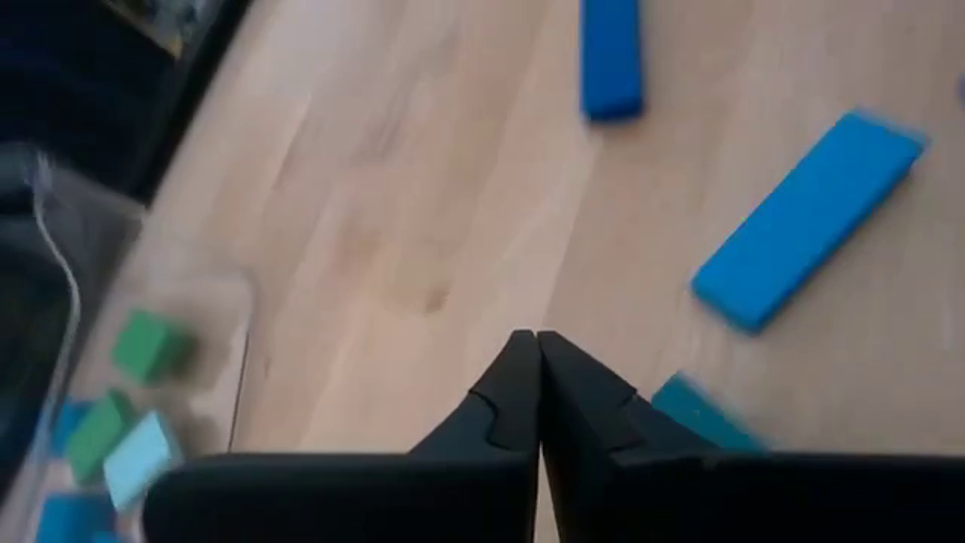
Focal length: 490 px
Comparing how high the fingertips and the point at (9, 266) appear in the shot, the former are lower.
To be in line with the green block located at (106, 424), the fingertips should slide 8.0 inches left.
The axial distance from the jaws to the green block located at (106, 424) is 4.2 inches.
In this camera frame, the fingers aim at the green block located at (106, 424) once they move down.
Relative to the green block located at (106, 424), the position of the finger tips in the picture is higher.
